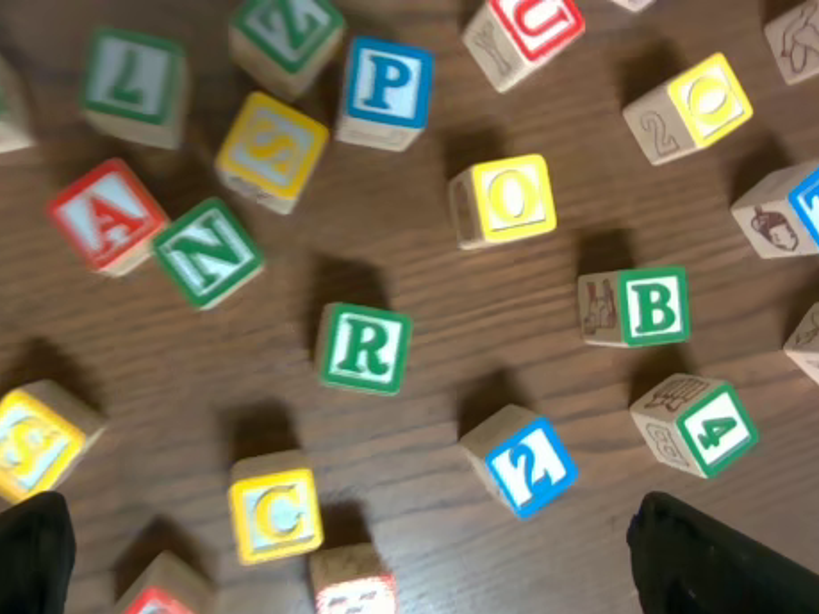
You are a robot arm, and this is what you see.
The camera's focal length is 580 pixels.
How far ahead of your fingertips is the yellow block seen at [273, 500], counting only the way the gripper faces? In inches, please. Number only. 3.4
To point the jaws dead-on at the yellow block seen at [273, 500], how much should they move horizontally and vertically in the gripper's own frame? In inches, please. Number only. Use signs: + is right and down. [-1.0, 2.9]
